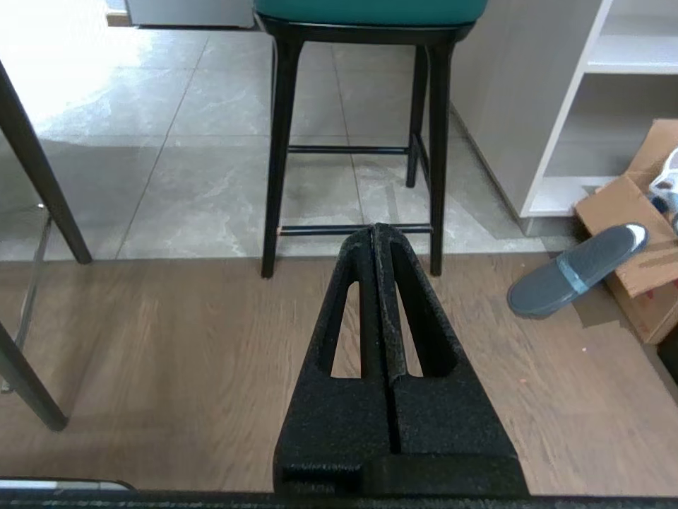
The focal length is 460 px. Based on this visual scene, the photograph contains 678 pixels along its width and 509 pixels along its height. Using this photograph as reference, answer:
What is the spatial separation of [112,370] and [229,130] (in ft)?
3.149

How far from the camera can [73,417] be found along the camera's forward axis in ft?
2.635

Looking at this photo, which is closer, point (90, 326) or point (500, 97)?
point (90, 326)

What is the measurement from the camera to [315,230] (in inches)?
39.21

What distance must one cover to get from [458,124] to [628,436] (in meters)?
1.179

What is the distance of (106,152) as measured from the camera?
4.724ft

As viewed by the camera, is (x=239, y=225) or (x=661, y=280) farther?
(x=239, y=225)

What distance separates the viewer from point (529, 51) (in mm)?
1049

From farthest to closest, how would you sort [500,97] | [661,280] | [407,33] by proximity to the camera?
[500,97] → [661,280] → [407,33]

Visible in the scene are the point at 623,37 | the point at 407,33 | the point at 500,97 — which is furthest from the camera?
the point at 500,97

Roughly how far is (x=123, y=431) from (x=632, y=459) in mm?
889

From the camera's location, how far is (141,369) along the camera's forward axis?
0.878 metres

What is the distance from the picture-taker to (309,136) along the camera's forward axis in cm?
158.2

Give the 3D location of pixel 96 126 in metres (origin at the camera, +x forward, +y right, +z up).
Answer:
(1.561, -0.839, 0.442)

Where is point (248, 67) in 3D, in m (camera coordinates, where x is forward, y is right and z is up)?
(1.996, -0.398, 0.818)

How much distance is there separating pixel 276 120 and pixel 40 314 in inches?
25.64

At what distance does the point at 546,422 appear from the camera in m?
0.836

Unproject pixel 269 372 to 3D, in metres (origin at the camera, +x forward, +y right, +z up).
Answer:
(0.884, -0.137, -0.230)

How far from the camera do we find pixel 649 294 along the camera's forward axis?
3.147 ft

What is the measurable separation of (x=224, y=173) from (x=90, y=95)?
79.3 centimetres

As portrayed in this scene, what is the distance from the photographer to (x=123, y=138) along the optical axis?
1.513m

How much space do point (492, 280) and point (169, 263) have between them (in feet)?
2.542

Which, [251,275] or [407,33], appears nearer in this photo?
[407,33]
